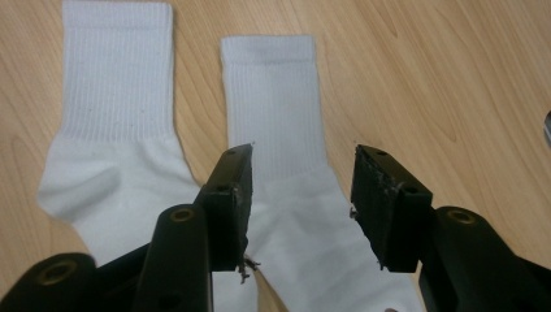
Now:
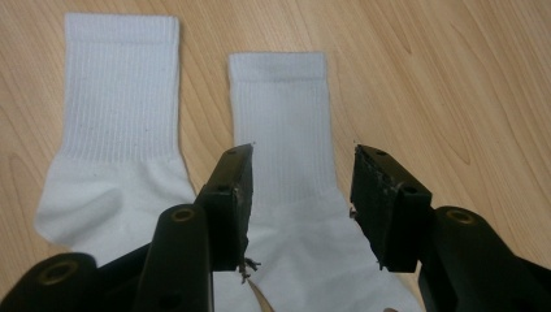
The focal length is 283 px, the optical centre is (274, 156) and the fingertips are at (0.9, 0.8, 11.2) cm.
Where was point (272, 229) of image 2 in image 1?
[265, 204]
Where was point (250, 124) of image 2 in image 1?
[242, 104]
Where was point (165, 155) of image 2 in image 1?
[161, 135]
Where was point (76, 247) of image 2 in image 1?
[76, 224]
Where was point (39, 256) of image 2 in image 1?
[41, 233]
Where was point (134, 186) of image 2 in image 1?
[131, 164]
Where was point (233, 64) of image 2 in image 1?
[225, 47]
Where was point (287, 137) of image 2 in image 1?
[278, 117]
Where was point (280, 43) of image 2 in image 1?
[270, 27]
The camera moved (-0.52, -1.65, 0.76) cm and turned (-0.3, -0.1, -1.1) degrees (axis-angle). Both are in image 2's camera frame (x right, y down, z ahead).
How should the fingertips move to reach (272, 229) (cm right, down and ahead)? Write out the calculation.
Match in image 1: (265, 204)
Lens distortion: small
Without the rotation = (265, 204) rotated by (0.3, 0.1, 1.1) degrees = (265, 202)
Shift in y = 202 - 229 = -27 px
Pixels from centre = 202 - 156 = 46 px
Depth = (focal length × move down - pixels from centre × move ahead) / shift = (283 × (-1.65) - 46 × 0.76) / (-27) = (-466.95 - 34.96) / (-27) = -501.91 / (-27) = 18.6 cm
Right of the camera = (x - centre x) × depth / focal length = (272 - 274) × 18.6 / 283 = -0.1 cm
Down from the camera = (y - centre y) × depth / focal length = (229 - 156) × 18.6 / 283 = 4.8 cm
From the fingertips = (right, down, depth) - fingertips = (-0.1, 4.8, 18.6) - (0.9, 0.8, 11.2) = (-1.0, 4.0, 7.4) cm
Would the fingertips close on that exact spot? no
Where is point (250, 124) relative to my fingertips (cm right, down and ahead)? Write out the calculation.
Match in image 1: (242, 104)
Lens distortion: small
Without the rotation = (242, 104) rotated by (0.3, 0.1, 1.1) degrees = (243, 102)
Shift in y = 102 - 124 = -22 px
Pixels from centre = 102 - 156 = -54 px
Depth = (focal length × move down - pixels from centre × move ahead) / shift = (283 × (-1.65) - (-54) × 0.76) / (-22) = (-466.95 - (-41.04)) / (-22) = -425.91 / (-22) = 19.4 cm
Right of the camera = (x - centre x) × depth / focal length = (250 - 274) × 19.4 / 283 = -1.6 cm
Down from the camera = (y - centre y) × depth / focal length = (124 - 156) × 19.4 / 283 = -2.2 cm
From the fingertips = (right, down, depth) - fingertips = (-1.6, -2.2, 19.4) - (0.9, 0.8, 11.2) = (-2.5, -3.0, 8.2) cm
Would the fingertips close on that exact spot? no
